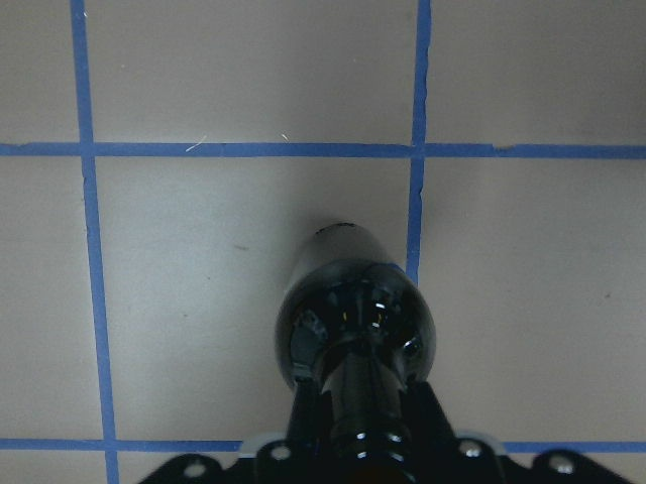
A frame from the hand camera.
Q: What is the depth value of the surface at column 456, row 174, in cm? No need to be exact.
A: 34 cm.
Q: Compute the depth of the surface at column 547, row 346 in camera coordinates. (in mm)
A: It's roughly 369 mm from the lens.
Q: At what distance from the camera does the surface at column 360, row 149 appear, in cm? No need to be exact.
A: Roughly 34 cm from the viewpoint.
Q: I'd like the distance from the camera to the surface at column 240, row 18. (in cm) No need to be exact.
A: I'd say 32 cm.
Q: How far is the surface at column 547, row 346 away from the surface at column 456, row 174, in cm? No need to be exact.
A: Just about 16 cm.
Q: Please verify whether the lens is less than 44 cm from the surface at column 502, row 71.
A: Yes
